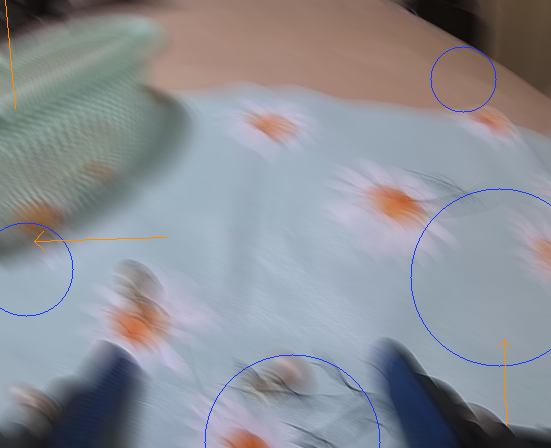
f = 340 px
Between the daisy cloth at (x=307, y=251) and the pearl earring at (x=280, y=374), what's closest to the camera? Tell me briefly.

Closer: the pearl earring

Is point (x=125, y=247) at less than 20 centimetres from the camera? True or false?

True

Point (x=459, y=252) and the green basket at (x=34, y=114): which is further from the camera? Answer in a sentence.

Point (x=459, y=252) is deeper.

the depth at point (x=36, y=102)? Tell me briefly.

Around 11.5 centimetres.

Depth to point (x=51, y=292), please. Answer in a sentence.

Its depth is about 13.1 centimetres.

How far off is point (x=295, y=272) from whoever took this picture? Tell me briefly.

14.0 centimetres from the camera.

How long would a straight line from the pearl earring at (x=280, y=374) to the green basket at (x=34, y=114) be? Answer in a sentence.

My estimate is 15.1 centimetres.

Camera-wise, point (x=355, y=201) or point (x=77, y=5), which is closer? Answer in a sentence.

Point (x=355, y=201) is closer to the camera.

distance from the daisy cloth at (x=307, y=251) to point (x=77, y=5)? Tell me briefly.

About 143.2 centimetres, straight-line.

